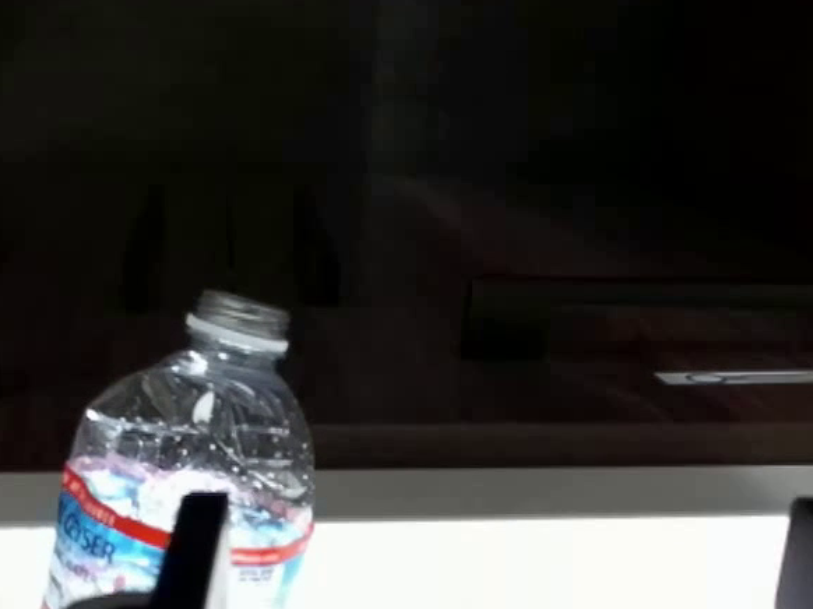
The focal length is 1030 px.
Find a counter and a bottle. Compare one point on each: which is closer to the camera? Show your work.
Counter: at (514, 546), depth ~ 33.6 cm
Bottle: at (193, 439), depth ~ 27.0 cm
Comparison: 27.0 < 33.6
Answer: bottle
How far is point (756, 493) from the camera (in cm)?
34.9
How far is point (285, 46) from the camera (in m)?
1.10
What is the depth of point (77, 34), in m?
1.08
